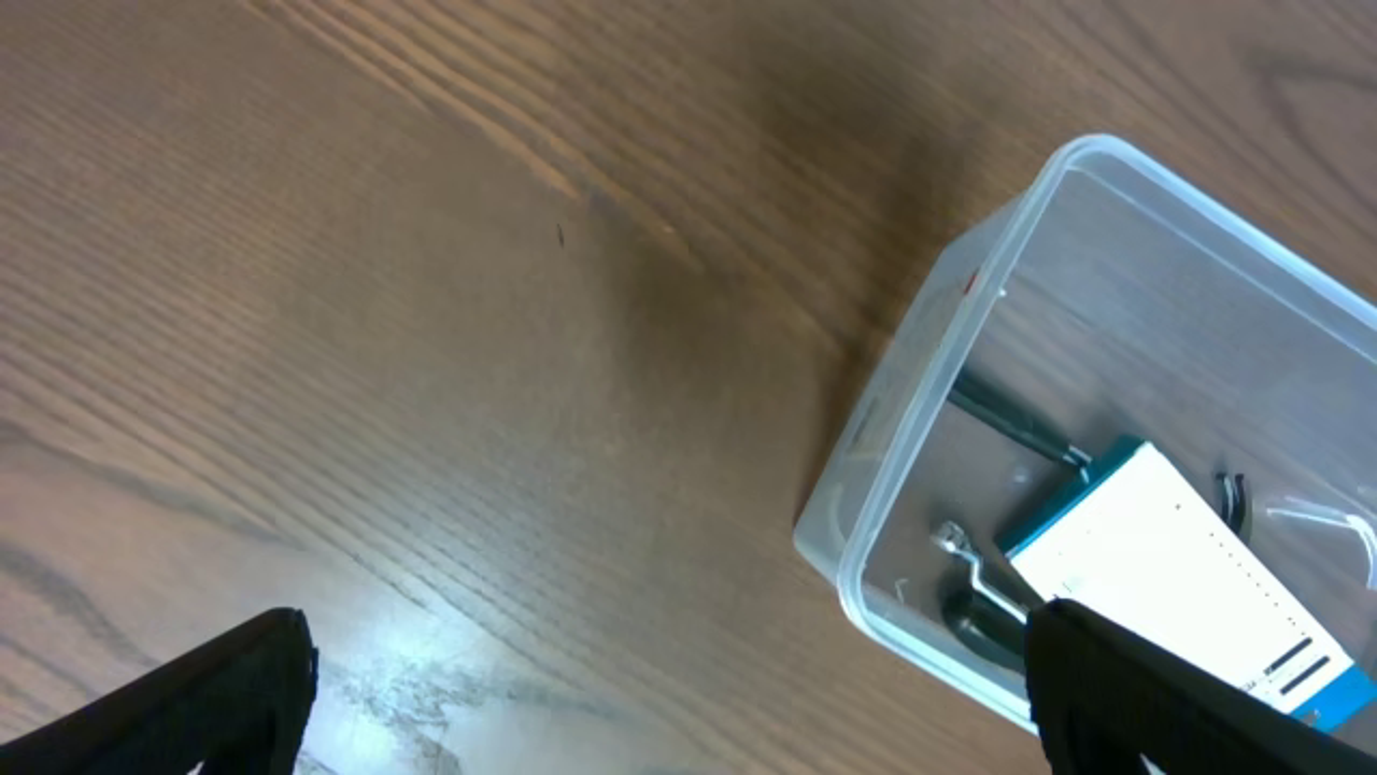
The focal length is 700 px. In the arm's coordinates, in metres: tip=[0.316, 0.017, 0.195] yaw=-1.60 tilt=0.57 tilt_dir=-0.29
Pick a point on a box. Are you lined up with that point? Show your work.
Box: pixel (1141, 315)
Going straight down, the gripper lands at: (610, 510)
Gap right in the image ≈ 0.258 m
Gap up in the image ≈ 0.096 m
Image right, in the arm's axes = (cos(yaw), sin(yaw)) = (cos(-1.60), sin(-1.60)) = (-0.029, -1.000)
Image up, in the arm's axes = (-sin(yaw), cos(yaw)) = (1.000, -0.029)
Move = gap right × image right + gap up × image up = 0.258 × (-0.029, -1.000) + 0.096 × (1.000, -0.029) = (0.089, -0.261) m
Goal = tip + move = (0.316, 0.017) + (0.089, -0.261) = (0.405, -0.244) m
Distance to move = √(0.089² + (-0.261)²) = 0.276 m
Lined up (within 0.02 m)? 0.276 ≥ 0.02, so no
